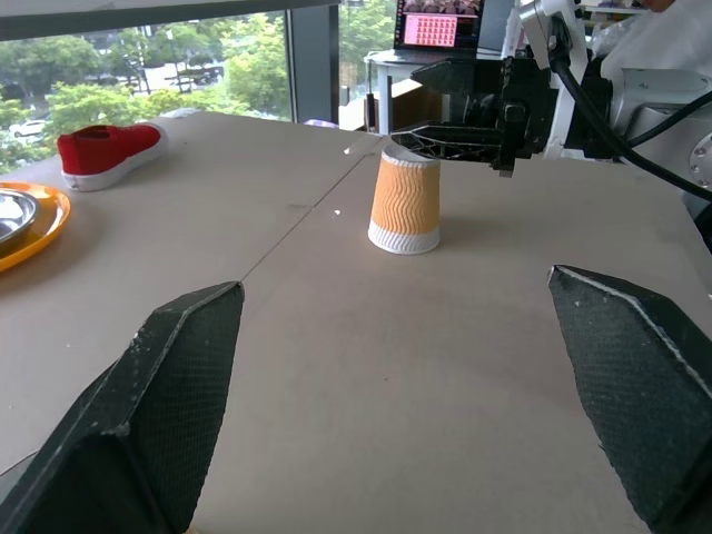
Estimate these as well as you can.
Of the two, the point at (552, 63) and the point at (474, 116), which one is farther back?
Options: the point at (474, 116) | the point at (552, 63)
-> the point at (474, 116)
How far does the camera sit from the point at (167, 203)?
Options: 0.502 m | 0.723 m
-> 0.502 m
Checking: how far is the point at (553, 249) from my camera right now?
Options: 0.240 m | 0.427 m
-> 0.427 m
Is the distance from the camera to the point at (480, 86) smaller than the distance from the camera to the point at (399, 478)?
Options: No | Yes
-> No
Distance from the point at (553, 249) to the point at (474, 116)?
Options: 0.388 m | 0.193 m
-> 0.193 m
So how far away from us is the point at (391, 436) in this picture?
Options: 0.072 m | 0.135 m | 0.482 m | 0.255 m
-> 0.255 m
